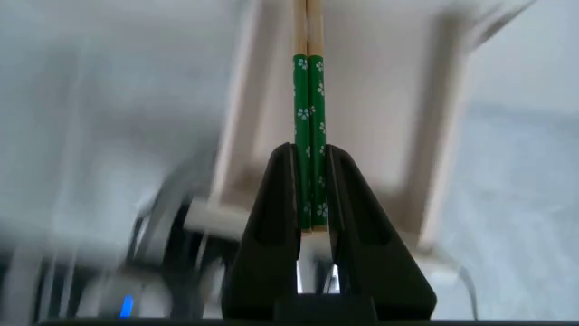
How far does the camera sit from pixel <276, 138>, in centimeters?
62.7cm.
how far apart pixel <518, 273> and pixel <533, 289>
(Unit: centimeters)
Estimated: 5.3cm.
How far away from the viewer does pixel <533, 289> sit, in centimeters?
I'd estimate 78.6cm.
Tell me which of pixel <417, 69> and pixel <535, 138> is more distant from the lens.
Pixel <535, 138> sits farther back.
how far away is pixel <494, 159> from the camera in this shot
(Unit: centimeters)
Depth: 83.6cm.
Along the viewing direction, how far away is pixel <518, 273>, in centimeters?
Somewhere near 79.3cm.
